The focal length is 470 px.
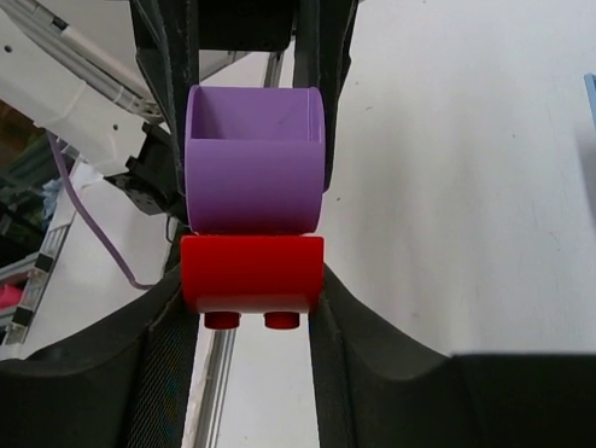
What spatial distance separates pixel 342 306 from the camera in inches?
4.04

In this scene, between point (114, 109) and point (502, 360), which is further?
point (114, 109)

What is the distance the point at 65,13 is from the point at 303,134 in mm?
830

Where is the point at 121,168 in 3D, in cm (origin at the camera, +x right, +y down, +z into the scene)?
(-19.1, -6.0, 49.9)

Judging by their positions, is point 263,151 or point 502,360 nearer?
point 502,360

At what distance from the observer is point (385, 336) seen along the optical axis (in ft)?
0.287

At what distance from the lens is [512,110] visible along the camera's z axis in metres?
0.418

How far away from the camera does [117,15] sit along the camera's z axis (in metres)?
0.767

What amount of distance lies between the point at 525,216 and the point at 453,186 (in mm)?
70

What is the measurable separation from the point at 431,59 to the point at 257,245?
466 millimetres

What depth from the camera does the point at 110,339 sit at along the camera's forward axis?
8.1cm

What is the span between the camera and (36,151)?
378.4 cm

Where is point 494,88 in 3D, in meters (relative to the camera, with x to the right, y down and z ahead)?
(0.181, -0.125, 0.440)

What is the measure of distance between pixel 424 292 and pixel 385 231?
0.246 feet

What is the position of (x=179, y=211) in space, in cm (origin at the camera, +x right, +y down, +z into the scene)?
(-14.9, -1.5, 58.5)

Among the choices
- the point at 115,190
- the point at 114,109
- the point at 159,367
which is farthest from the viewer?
the point at 115,190

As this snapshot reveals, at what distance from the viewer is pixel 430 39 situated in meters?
0.524

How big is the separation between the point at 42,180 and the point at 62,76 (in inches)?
130.66

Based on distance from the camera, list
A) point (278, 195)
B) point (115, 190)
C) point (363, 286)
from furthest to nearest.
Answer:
point (115, 190), point (363, 286), point (278, 195)

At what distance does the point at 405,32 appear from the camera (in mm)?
555

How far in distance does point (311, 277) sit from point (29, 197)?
3.370 meters

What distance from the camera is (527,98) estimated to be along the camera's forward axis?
1.356ft

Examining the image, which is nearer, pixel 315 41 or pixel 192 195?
pixel 192 195
